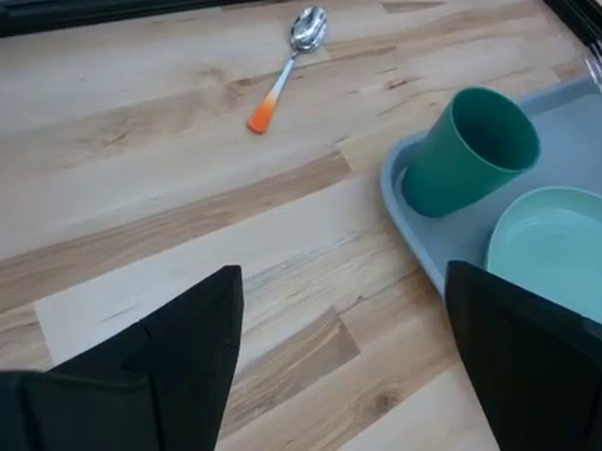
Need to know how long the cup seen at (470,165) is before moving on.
approximately 4.5 inches
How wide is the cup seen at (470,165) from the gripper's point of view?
approximately 2.6 inches
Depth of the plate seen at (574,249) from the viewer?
approximately 17.1 inches
